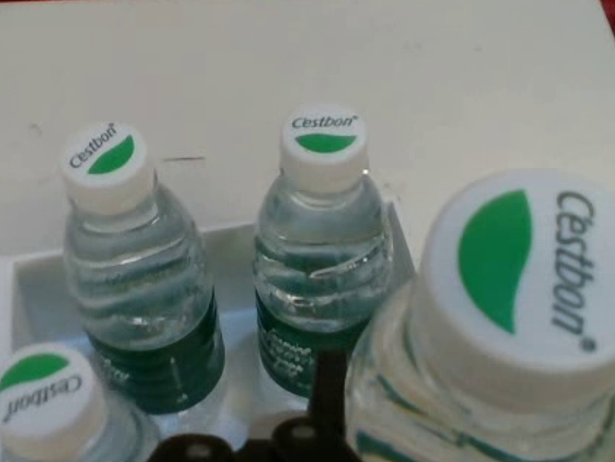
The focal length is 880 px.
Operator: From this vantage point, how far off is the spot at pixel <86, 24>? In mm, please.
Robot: 650 millimetres.
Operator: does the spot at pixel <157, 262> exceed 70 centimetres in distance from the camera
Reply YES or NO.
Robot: NO.
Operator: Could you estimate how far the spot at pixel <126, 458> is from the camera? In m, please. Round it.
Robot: 0.29 metres.
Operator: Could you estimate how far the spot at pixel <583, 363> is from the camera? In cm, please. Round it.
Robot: 12 centimetres.
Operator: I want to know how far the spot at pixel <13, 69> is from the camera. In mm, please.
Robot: 622 millimetres.
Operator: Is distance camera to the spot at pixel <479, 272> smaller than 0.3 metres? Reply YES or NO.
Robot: YES.
